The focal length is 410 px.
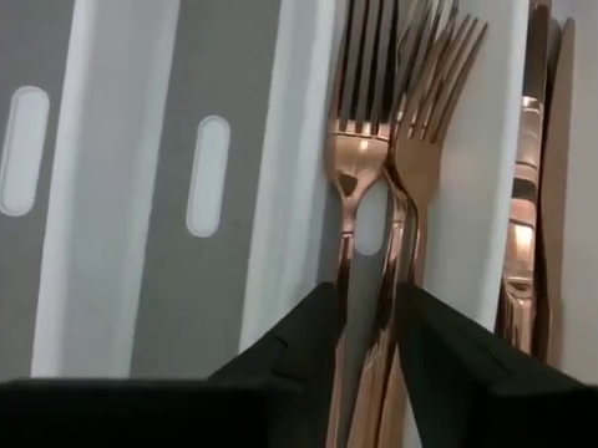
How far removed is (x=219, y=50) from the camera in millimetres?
144

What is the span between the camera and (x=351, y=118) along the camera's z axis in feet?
0.403

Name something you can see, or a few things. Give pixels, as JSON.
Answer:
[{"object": "fork handles", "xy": [344, 256]}]

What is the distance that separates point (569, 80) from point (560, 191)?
0.039 meters

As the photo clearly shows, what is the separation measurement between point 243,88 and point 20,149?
0.249 ft

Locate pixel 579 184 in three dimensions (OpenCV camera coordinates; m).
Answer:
(0.097, -0.014, 0.131)

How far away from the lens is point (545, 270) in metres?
0.130

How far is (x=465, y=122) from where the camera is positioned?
0.409 feet

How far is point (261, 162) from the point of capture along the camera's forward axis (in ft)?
0.471

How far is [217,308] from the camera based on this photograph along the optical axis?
0.138 m

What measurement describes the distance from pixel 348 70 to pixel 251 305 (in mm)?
82

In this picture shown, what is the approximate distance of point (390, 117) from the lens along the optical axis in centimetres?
12.5

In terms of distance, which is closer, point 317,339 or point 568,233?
point 317,339

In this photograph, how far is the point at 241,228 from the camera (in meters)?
0.142

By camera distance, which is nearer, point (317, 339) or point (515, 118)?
point (317, 339)

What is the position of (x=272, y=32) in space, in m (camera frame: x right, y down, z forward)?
(-0.009, -0.069, 0.145)

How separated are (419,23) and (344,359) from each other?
4.34 inches

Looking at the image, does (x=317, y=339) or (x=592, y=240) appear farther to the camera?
(x=592, y=240)
